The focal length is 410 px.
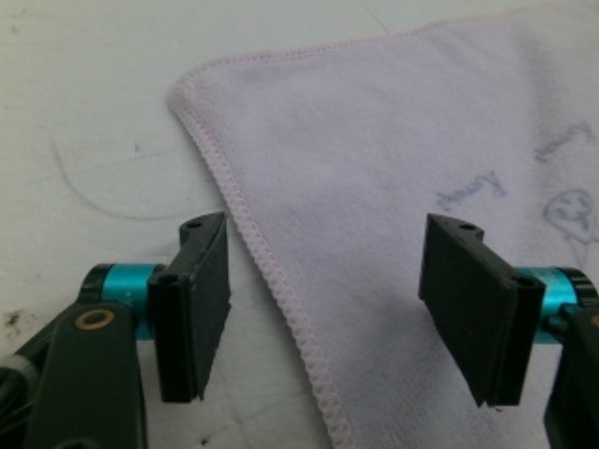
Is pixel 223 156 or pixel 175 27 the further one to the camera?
pixel 175 27

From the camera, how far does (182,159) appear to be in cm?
12.8

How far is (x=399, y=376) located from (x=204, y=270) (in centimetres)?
6.2

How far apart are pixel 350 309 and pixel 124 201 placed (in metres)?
0.071

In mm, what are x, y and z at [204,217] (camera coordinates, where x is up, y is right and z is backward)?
(1, -22, -92)

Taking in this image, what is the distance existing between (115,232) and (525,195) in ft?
0.457

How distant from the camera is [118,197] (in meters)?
0.116

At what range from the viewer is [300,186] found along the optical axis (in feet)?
0.430

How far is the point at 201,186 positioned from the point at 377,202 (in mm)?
57

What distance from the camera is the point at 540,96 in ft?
0.609

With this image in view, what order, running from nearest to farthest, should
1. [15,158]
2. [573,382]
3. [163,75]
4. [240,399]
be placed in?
[573,382]
[240,399]
[15,158]
[163,75]

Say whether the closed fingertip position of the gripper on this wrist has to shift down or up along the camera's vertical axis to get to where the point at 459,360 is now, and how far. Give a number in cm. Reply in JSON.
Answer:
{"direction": "down", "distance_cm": 2.0}

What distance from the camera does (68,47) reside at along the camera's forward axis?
14.4 cm

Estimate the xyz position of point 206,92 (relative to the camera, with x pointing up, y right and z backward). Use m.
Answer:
(0.048, -0.033, -0.145)

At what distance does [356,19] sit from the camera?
19.0 cm

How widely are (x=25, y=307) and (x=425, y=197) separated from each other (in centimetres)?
12.1

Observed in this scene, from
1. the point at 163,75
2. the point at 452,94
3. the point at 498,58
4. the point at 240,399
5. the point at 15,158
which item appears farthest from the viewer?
the point at 498,58

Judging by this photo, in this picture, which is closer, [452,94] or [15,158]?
[15,158]

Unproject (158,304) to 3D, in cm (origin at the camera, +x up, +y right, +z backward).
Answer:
(-1.3, -2.3, -6.5)

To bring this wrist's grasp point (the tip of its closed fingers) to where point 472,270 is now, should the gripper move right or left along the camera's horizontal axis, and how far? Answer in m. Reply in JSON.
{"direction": "right", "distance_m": 0.027}

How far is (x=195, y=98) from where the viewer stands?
0.143m

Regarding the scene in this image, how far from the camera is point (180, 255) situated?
7.5 cm

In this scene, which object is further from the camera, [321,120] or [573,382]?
[321,120]

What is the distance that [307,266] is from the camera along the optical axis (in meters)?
0.117

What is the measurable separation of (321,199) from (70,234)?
2.88 inches

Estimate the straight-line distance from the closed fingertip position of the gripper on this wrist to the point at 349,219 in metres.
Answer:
0.019

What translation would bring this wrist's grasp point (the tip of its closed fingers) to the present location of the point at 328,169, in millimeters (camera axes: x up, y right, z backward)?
(26, 4, -24)
